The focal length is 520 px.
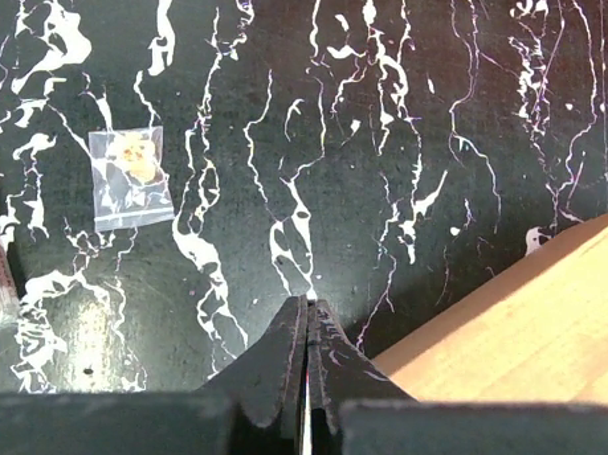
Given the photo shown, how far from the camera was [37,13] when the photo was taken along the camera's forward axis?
11.54 inches

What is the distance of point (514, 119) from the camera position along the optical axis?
341mm

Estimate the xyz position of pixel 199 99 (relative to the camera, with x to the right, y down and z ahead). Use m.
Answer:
(-0.061, -0.074, 0.303)

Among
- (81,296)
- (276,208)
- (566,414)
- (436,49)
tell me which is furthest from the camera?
(436,49)

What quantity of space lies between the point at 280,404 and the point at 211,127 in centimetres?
24.9

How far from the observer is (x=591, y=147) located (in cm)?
35.0

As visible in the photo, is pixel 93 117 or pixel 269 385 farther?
pixel 93 117

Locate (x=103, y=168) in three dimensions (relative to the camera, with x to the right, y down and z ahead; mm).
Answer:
(-110, -32, 287)

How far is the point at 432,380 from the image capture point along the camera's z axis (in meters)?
0.21

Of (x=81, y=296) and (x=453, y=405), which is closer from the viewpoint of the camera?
(x=453, y=405)

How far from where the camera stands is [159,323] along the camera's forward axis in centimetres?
28.1

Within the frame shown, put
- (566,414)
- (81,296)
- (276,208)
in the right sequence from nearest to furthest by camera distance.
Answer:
(566,414), (81,296), (276,208)

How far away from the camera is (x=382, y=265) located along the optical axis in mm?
310

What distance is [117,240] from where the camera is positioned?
0.28 metres

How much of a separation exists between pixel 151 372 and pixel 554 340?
201 mm

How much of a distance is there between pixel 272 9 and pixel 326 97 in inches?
2.50

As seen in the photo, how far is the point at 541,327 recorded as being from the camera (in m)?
0.22

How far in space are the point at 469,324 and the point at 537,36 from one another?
24.0 cm

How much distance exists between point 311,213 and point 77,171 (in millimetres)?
132

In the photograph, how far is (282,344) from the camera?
0.10 m

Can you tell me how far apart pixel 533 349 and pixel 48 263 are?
24.3 cm

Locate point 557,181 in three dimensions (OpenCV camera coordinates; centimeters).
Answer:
(16.9, -3.0, 34.1)
